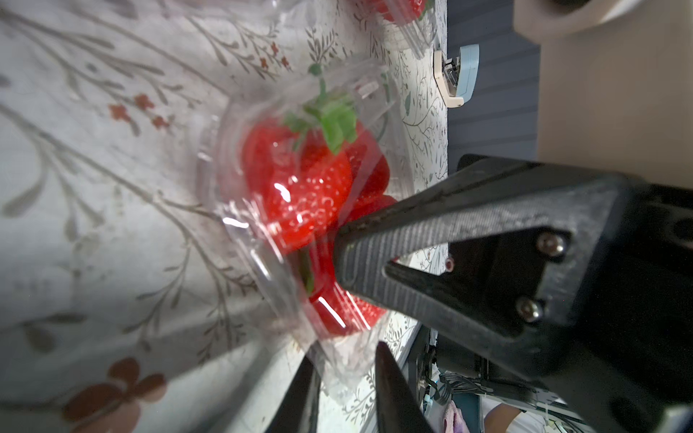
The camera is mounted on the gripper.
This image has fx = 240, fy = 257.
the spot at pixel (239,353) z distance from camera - 8.7 centimeters.
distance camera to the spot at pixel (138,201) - 6.1 centimeters.
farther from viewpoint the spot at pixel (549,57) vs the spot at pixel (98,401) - The spot at pixel (549,57).
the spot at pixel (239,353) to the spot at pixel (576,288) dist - 10.9 centimeters.
